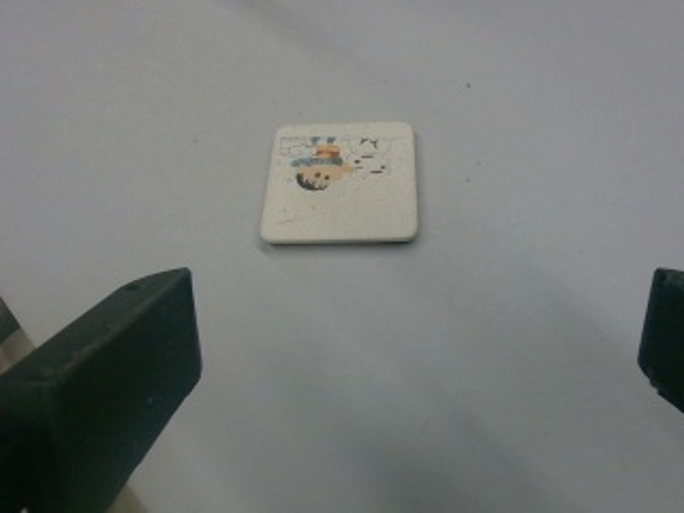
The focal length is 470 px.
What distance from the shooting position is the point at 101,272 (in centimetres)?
17.7

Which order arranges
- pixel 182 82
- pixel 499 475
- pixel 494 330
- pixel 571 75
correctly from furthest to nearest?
1. pixel 182 82
2. pixel 571 75
3. pixel 494 330
4. pixel 499 475

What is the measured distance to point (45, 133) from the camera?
0.717 feet

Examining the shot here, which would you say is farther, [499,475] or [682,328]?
[499,475]

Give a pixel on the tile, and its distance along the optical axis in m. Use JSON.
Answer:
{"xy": [340, 182], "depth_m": 0.181}

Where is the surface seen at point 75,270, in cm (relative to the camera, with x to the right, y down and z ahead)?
(-9.8, 0.5, 17.9)

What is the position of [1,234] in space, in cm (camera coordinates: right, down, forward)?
(-13.3, -0.9, 19.1)

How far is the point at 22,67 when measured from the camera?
246 millimetres

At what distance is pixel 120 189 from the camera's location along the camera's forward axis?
197 millimetres

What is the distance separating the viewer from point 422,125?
0.654 feet

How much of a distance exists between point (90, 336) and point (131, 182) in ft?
0.48

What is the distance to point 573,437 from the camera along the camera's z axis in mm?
131

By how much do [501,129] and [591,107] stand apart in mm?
43

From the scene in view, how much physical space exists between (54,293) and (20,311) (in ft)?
0.04

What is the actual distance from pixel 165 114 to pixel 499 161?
5.90 inches

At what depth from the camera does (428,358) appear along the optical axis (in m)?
0.15

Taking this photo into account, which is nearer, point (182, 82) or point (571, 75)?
point (571, 75)

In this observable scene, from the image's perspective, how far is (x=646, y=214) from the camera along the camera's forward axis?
0.544 ft
